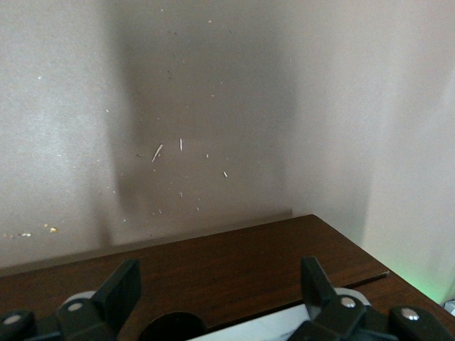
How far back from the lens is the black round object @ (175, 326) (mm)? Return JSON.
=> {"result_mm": 169}
